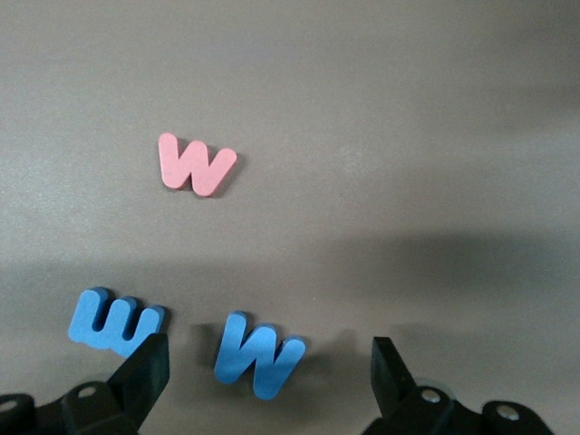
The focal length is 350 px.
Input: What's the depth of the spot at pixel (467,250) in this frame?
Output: Approx. 17.7 centimetres
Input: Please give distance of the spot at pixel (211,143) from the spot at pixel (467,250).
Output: Approx. 13.8 centimetres
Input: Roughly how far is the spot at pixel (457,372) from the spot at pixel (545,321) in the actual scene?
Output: Approx. 5.4 centimetres
